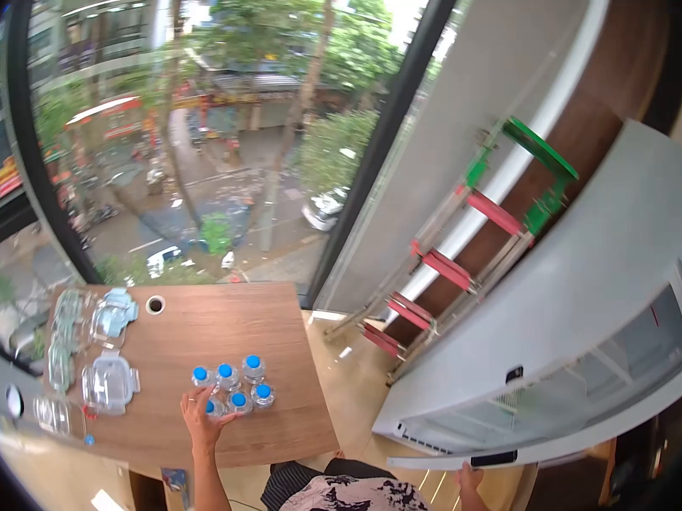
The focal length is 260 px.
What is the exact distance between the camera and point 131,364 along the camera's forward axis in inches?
20.46

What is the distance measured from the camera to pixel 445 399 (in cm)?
94.7

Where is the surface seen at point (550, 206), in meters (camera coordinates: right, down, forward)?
(0.670, -0.142, 0.625)

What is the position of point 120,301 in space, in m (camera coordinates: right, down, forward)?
(-0.692, 0.162, 0.601)

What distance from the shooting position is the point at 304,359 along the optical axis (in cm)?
73.5

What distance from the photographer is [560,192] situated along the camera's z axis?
591 millimetres

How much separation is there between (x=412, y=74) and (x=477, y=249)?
2.550ft

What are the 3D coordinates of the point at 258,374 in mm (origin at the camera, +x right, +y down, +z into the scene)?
(-201, 296, 574)

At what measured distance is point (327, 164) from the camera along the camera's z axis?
6.614 m

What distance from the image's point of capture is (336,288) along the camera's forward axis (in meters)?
1.330

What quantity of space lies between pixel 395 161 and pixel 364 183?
0.515ft

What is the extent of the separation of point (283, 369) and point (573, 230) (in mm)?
1024

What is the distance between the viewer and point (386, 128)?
0.754 meters

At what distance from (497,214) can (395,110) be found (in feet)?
1.587

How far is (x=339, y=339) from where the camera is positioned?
154.5 centimetres

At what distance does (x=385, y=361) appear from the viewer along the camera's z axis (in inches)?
59.90
